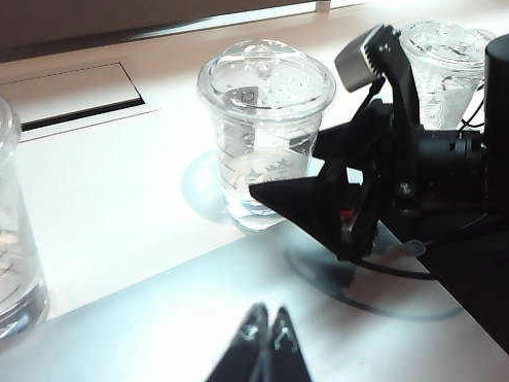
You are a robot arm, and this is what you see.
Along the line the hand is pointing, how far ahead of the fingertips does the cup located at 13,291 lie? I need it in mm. ~119 mm.
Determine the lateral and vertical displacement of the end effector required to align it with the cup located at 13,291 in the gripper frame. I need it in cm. 15.9 cm to the left, 12.2 cm down.
